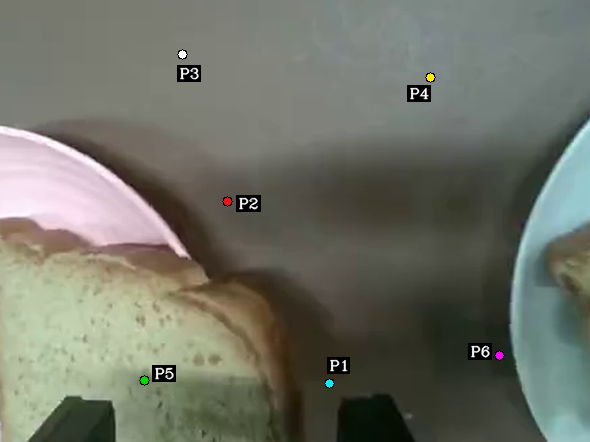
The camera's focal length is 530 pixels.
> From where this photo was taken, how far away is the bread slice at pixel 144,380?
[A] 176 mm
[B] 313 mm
A
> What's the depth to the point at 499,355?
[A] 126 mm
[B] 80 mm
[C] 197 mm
C
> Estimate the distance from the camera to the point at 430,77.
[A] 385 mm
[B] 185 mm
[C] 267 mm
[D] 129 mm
B
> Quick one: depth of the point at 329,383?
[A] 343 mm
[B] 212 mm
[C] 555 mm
B
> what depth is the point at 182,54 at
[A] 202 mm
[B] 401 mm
A
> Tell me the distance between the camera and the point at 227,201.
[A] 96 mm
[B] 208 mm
B
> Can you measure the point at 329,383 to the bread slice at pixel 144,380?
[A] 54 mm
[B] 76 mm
B
